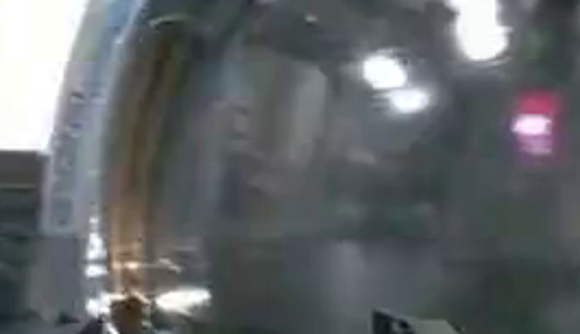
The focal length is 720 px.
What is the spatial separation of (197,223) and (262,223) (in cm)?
4.4

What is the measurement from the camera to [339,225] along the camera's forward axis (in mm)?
455

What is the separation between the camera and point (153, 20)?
0.436 m

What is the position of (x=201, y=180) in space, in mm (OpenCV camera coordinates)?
(-59, 9, 474)

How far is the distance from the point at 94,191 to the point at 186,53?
10.5 centimetres

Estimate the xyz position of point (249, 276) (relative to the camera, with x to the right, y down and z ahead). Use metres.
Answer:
(-0.027, 0.070, 0.467)

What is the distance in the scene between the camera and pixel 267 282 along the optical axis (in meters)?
0.465

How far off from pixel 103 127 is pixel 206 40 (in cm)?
8.5

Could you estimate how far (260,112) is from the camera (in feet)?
1.530

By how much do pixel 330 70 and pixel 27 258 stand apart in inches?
59.43

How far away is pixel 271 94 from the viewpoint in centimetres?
46.4

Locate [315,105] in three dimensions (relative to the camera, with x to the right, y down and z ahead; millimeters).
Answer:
(14, -38, 456)

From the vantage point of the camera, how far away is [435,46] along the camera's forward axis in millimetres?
422

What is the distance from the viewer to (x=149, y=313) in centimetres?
45.4

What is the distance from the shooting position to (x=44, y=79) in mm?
1797

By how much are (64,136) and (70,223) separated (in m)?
0.057

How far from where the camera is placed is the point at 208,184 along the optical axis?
18.67 inches
